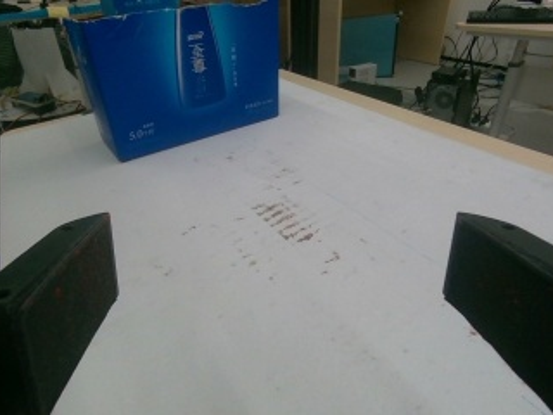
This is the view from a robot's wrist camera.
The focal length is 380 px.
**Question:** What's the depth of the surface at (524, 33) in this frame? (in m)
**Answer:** approx. 1.284m

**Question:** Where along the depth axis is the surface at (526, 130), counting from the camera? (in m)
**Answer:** approx. 1.758m

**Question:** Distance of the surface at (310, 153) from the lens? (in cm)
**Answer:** approx. 49.7cm

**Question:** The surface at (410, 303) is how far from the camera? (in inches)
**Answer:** approx. 11.2in

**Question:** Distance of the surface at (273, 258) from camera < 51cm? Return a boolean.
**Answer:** true

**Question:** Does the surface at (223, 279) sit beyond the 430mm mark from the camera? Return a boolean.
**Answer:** false

